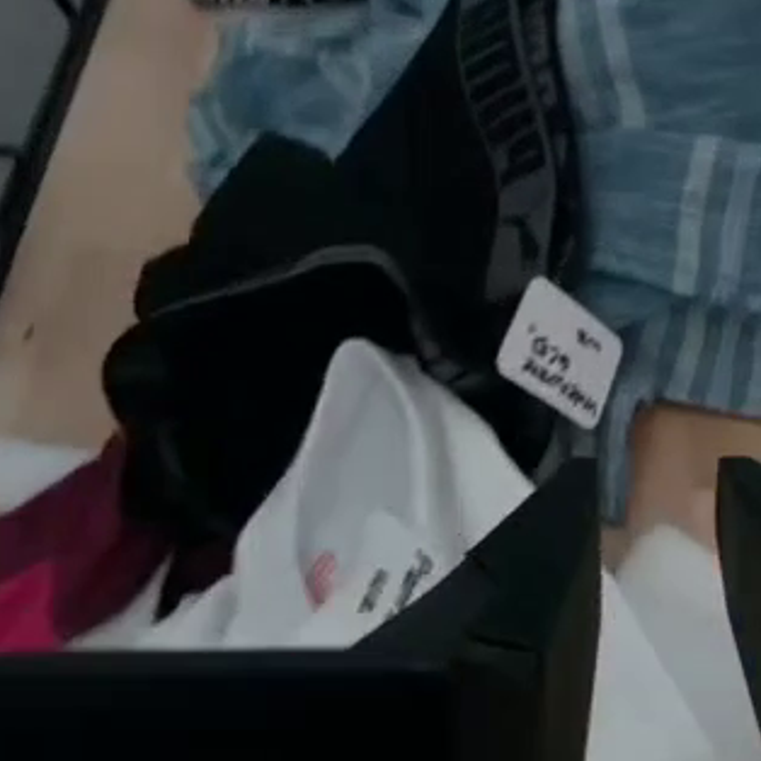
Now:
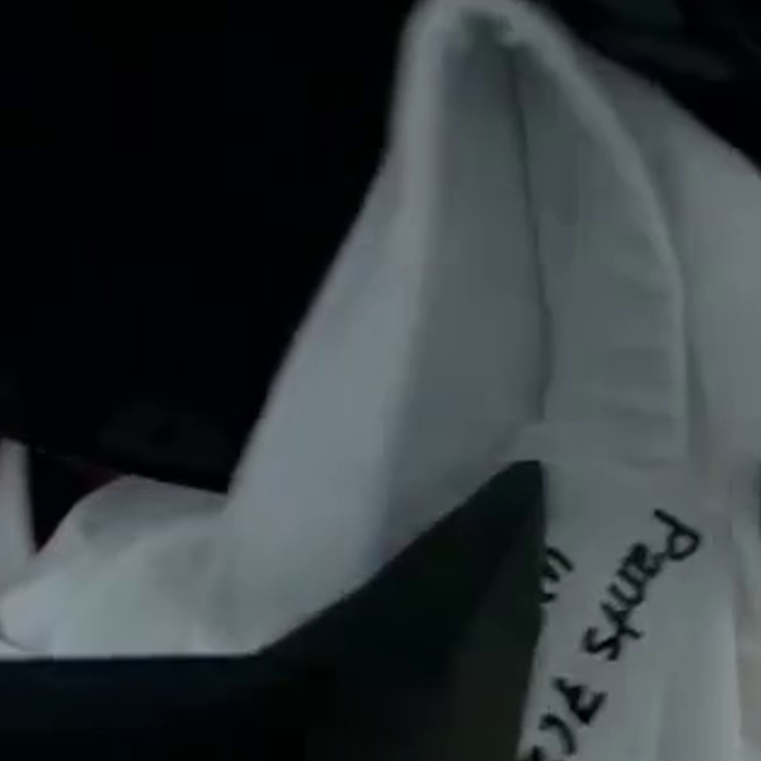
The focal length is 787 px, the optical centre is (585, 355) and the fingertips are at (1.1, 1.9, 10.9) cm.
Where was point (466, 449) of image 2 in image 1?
[348, 525]
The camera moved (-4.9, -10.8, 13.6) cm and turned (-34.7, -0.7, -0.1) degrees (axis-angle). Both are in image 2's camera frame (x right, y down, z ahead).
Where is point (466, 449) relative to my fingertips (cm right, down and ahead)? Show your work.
In image 1: (348, 525)
Lens distortion: small
With the camera's turn undone = (348, 525) rotated by (34.7, 0.7, 0.1) degrees = (345, 29)
Shift in y = 29 - 449 = -420 px
Pixels from centre = 29 - 355 = -326 px
Depth = (focal length × move down - pixels from centre × move ahead) / shift = (787 × (-10.8) - (-326) × 13.6) / (-420) = (-8499.6 - (-4433.6)) / (-420) = -4066 / (-420) = 9.7 cm
Right of the camera = (x - centre x) × depth / focal length = (466 - 585) × 9.7 / 787 = -1.5 cm
Down from the camera = (y - centre y) × depth / focal length = (449 - 355) × 9.7 / 787 = 1.2 cm
From the fingertips = (right, down, depth) - fingertips = (-1.5, 1.2, 9.7) - (1.1, 1.9, 10.9) = (-2.6, -0.7, -1.2) cm
Between the fingers? maybe
